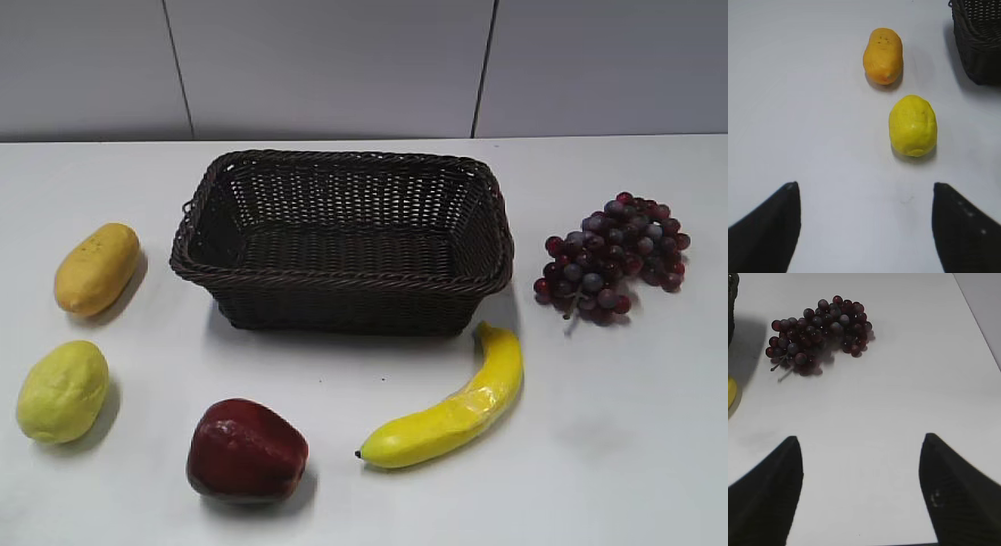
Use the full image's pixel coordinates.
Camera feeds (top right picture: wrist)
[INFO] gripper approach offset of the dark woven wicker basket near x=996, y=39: 0.271 m.
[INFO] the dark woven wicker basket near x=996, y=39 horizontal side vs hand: Right.
